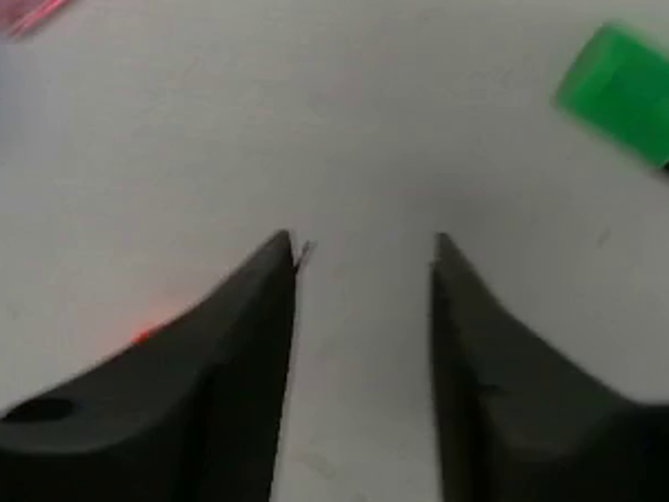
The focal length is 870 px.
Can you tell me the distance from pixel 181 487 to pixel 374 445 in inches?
8.21

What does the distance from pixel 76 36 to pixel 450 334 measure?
166 millimetres

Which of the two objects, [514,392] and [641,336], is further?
[641,336]

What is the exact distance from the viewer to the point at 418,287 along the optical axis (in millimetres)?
253

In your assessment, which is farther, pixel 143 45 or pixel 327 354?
pixel 327 354

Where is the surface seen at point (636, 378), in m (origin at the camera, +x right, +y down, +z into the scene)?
(0.091, 0.038, 0.260)

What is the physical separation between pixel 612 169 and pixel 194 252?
0.394 ft

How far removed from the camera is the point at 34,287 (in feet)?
0.862

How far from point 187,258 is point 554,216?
0.105 m

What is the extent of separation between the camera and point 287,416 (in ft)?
0.898

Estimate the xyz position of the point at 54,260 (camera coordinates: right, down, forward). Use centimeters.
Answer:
(-8.0, 0.2, 25.9)

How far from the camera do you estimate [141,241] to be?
25.4cm

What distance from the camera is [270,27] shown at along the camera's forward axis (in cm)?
22.6

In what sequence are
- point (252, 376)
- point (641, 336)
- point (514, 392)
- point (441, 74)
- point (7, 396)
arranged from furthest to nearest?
point (7, 396) > point (641, 336) > point (441, 74) > point (252, 376) > point (514, 392)

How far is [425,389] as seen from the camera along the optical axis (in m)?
0.267

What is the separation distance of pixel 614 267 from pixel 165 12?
14.3 cm

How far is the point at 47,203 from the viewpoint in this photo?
0.826 ft

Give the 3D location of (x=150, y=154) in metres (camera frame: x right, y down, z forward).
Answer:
(-0.051, -0.027, 0.243)

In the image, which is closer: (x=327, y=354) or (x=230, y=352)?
(x=230, y=352)

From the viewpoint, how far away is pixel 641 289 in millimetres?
248

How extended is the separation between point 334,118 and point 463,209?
0.044 meters

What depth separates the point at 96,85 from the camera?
236 mm

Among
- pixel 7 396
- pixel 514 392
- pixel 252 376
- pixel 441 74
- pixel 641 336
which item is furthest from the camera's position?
pixel 7 396
